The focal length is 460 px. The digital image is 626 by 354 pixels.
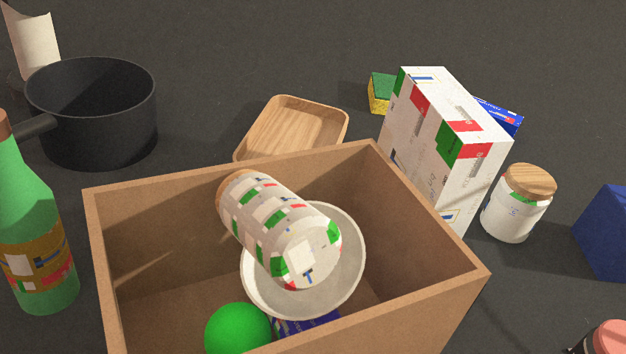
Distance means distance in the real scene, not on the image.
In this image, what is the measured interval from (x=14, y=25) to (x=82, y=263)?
388 millimetres

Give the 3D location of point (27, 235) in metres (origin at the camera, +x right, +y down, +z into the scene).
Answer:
(-0.254, 0.052, 0.409)

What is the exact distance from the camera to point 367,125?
2.792ft

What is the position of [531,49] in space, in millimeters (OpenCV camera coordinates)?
(599, -350, 1260)

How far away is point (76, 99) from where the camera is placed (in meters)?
0.735

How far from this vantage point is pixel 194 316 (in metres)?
0.506

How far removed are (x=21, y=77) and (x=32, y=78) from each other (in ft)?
0.417

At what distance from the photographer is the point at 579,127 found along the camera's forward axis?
0.968 metres

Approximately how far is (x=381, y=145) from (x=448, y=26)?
2.662 ft

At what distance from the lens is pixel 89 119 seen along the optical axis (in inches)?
23.43

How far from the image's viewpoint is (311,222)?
344 millimetres

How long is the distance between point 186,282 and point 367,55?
2.416 ft

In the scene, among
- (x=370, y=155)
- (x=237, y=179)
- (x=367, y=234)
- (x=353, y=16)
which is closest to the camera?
(x=237, y=179)

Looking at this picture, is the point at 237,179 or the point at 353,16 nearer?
the point at 237,179

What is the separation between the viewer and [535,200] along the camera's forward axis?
614mm

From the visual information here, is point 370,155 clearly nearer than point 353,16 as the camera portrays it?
Yes

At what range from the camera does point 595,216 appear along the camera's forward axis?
0.660m

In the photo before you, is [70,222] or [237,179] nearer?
[237,179]

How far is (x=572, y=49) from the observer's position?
51.46 inches

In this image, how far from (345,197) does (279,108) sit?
342mm

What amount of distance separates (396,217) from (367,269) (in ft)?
0.354

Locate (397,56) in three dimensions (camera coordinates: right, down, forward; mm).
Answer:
(202, -289, 1099)

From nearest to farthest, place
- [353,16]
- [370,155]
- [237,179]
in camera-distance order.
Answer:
[237,179] → [370,155] → [353,16]
